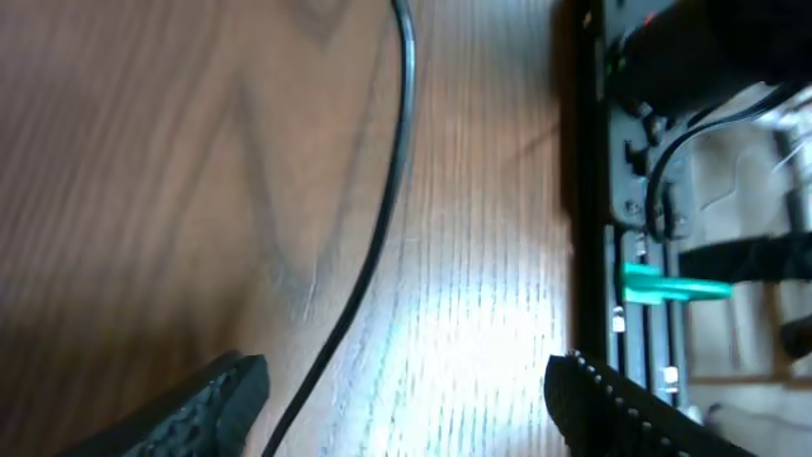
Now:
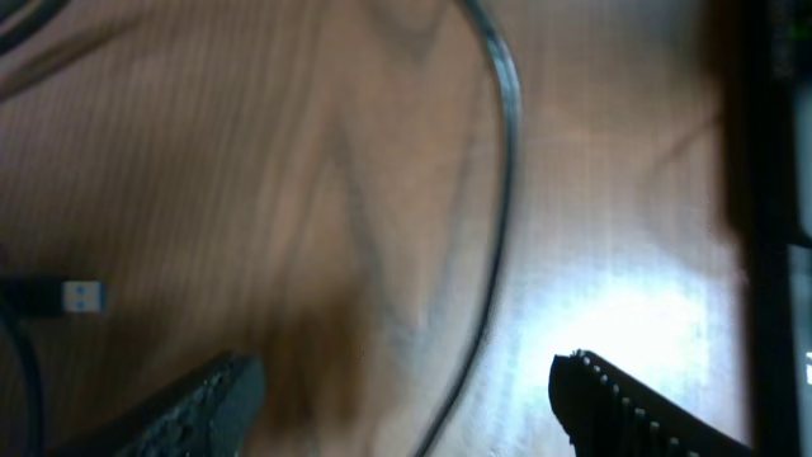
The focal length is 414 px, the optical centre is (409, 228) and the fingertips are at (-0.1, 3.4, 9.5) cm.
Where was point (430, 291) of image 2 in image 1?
[321, 246]
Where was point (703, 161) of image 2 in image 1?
[547, 158]
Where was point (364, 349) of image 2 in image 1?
[255, 295]
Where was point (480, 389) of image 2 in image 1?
[362, 335]
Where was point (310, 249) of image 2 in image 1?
[204, 197]
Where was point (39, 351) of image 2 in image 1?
out of view
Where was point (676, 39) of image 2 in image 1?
[532, 64]
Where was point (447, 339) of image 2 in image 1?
[335, 290]
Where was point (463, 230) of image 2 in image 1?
[355, 193]
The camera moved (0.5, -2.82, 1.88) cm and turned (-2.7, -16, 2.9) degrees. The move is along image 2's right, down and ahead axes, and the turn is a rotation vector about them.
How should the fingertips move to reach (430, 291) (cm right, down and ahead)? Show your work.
In image 1: (321, 246)
Lens distortion: small
Without the rotation = (321, 246) rotated by (2.7, 16, -2.9) degrees = (438, 228)
Shift in y = 228 − 291 = -63 px
Pixels from centre = 228 − 228 = 0 px
Depth = (focal length × move down − pixels from centre × move ahead) ÷ shift = (414 × (-2.82) − 0 × 1.88) ÷ (-63) = (-1167.48 − 0) ÷ (-63) = -1167.48 ÷ (-63) = 18.5 cm
Right of the camera = (x − centre x) × depth ÷ focal length = (430 − 409) × 18.5 ÷ 414 = 0.9 cm
Down from the camera = (y − centre y) × depth ÷ focal length = (291 − 228) × 18.5 ÷ 414 = 2.8 cm
Offset = (right, down, depth) − fingertips = (0.9, 2.8, 18.5) − (-0.1, 3.4, 9.5) = (1.0, -0.6, 9.0) cm
Between the fingers? no
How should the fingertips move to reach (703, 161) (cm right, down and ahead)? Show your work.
In image 1: (547, 158)
Lens distortion: small
Without the rotation = (547, 158) rotated by (2.7, 16, -2.9) degrees = (690, 114)
Shift in y = 114 − 161 = -47 px
Pixels from centre = 114 − 228 = -114 px
Depth = (focal length × move down − pixels from centre × move ahead) ÷ shift = (414 × (-2.82) − (-114) × 1.88) ÷ (-47) = (-1167.48 − (-214.32)) ÷ (-47) = -953.16 ÷ (-47) = 20.3 cm
Right of the camera ≈ 14.6 cm
Down from the camera ≈ -3.3 cm
Offset = (right, down, depth) − fingertips = (14.6, -3.3, 20.3) − (-0.1, 3.4, 9.5) = (14.7, -6.7, 10.8) cm
Between the fingers? no
